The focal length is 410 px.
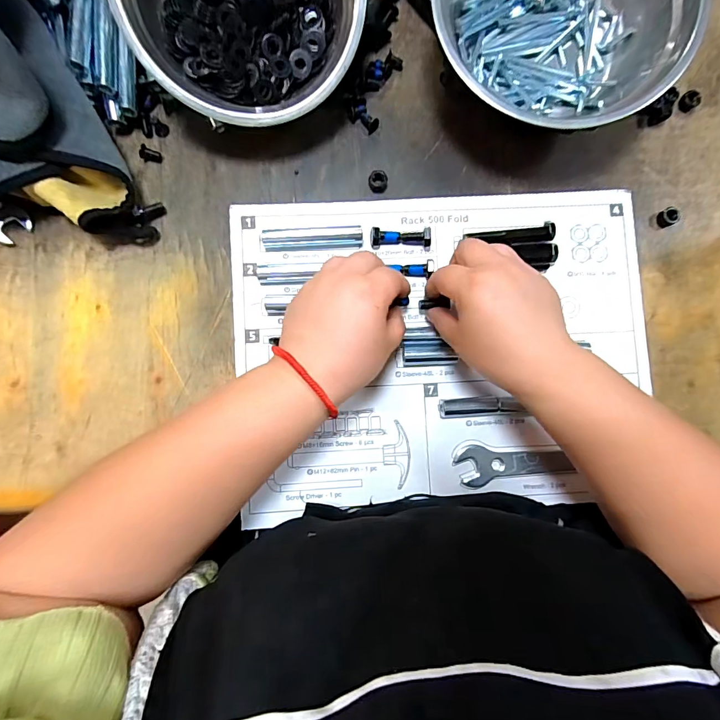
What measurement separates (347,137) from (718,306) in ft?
1.261

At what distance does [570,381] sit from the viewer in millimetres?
263

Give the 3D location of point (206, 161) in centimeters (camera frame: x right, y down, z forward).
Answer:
(-14.2, -18.4, 37.5)

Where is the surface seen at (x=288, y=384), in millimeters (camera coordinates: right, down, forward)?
(-46, 16, 263)

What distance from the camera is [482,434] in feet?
1.178

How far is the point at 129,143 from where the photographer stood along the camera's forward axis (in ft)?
1.235

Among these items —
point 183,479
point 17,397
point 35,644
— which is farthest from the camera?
point 17,397

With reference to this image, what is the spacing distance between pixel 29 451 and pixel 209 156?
0.305 metres

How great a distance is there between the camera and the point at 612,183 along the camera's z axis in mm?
387

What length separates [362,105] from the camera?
37.5cm

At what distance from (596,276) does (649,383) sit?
0.108 metres

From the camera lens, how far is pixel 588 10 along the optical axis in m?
0.365

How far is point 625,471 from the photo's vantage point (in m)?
0.261

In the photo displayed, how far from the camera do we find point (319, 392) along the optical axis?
264 mm

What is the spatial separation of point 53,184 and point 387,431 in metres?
0.347

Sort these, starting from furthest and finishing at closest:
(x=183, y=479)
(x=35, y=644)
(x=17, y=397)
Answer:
1. (x=17, y=397)
2. (x=183, y=479)
3. (x=35, y=644)

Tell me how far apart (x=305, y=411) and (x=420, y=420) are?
0.434 feet

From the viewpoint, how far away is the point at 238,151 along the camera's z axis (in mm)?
376

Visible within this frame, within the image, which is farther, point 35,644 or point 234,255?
point 234,255

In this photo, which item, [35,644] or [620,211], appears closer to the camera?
[35,644]

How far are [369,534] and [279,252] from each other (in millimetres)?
249

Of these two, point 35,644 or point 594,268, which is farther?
point 594,268

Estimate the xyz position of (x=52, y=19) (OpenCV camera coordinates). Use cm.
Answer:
(-26.4, -29.2, 34.6)
